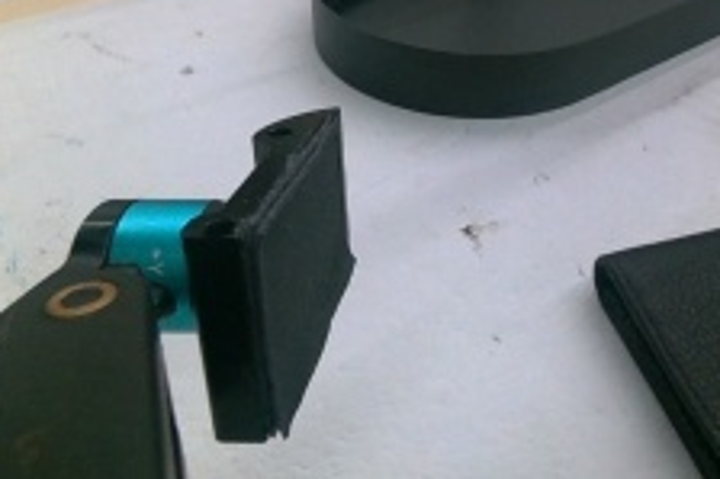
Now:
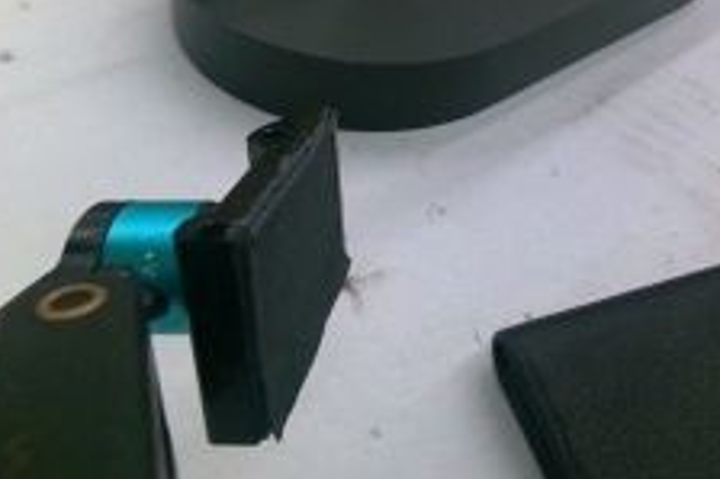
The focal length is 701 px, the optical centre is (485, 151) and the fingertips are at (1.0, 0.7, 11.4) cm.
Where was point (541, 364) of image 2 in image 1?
[637, 279]
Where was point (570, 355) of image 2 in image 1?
[662, 272]
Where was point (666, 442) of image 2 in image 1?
out of view
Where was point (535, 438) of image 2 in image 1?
[633, 341]
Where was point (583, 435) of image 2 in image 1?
[675, 331]
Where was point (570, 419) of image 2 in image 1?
[663, 318]
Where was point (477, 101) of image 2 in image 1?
[574, 92]
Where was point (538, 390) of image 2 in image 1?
[635, 298]
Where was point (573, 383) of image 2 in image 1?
[665, 292]
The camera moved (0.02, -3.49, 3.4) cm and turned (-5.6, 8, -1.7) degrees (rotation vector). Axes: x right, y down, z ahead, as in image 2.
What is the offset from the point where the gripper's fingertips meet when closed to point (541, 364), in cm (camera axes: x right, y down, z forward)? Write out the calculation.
In image 1: (637, 279)
Lens distortion: small
Without the rotation = (637, 279) rotated by (5.6, -8, 1.7) degrees = (533, 210)
Shift in y = 210 - 364 = -154 px
Pixels from centre = 210 - 151 = 59 px
Depth = (focal length × move down - pixels from centre × move ahead) / shift = (701 × (-3.49) - 59 × 3.4) / (-154) = (-2446.49 - 200.6) / (-154) = -2647.09 / (-154) = 17.2 cm
Right of the camera = (x - centre x) × depth / focal length = (541 - 485) × 17.2 / 701 = 1.4 cm
Down from the camera = (y - centre y) × depth / focal length = (364 - 151) × 17.2 / 701 = 5.2 cm
Offset = (right, down, depth) - fingertips = (1.4, 5.2, 17.2) - (1.0, 0.7, 11.4) = (0.4, 4.5, 5.8) cm
Between the fingers? no
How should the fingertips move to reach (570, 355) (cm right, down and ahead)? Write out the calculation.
In image 1: (662, 272)
Lens distortion: small
Without the rotation = (662, 272) rotated by (5.6, -8, 1.7) degrees = (557, 204)
Shift in y = 204 - 355 = -151 px
Pixels from centre = 204 - 151 = 53 px
Depth = (focal length × move down - pixels from centre × move ahead) / shift = (701 × (-3.49) - 53 × 3.4) / (-151) = (-2446.49 - 180.2) / (-151) = -2626.69 / (-151) = 17.4 cm
Right of the camera = (x - centre x) × depth / focal length = (570 - 485) × 17.4 / 701 = 2.1 cm
Down from the camera = (y - centre y) × depth / focal length = (355 - 151) × 17.4 / 701 = 5.1 cm
Offset = (right, down, depth) - fingertips = (2.1, 5.1, 17.4) - (1.0, 0.7, 11.4) = (1.1, 4.4, 6.0) cm
Between the fingers? no
